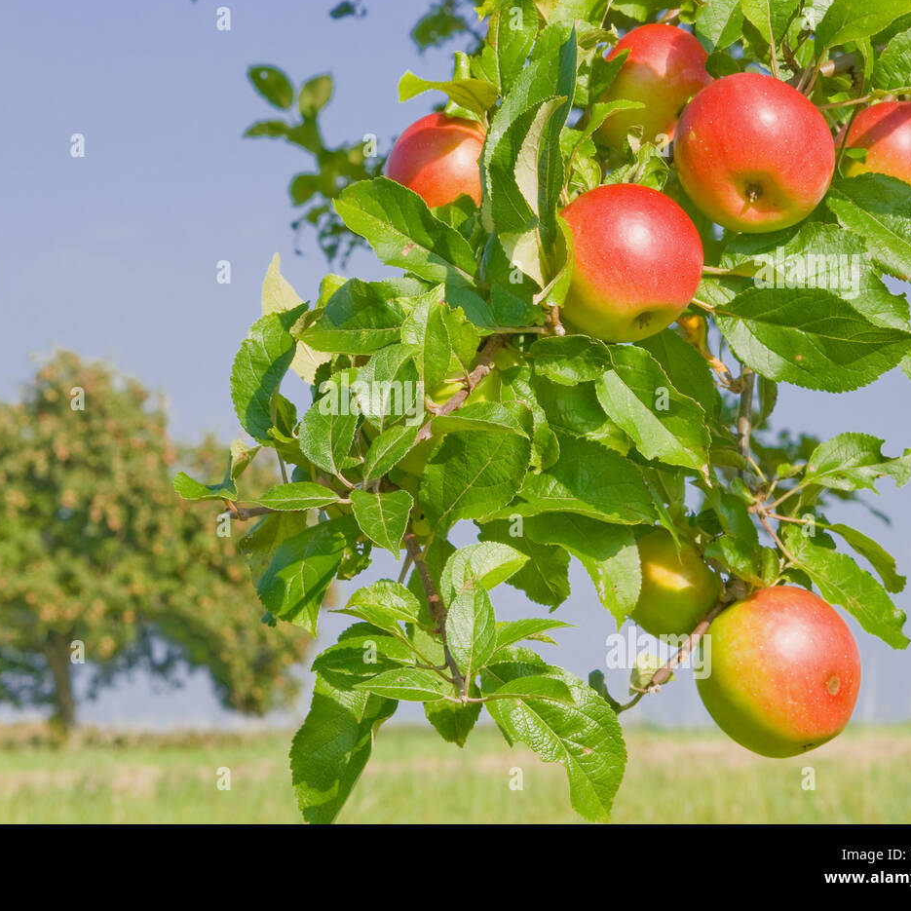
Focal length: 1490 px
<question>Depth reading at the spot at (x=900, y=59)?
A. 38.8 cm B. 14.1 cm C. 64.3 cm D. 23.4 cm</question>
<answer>C</answer>
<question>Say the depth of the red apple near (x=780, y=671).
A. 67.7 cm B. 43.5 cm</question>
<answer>A</answer>
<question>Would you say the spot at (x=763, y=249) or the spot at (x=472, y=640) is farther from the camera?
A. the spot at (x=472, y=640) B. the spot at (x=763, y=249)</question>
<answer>B</answer>
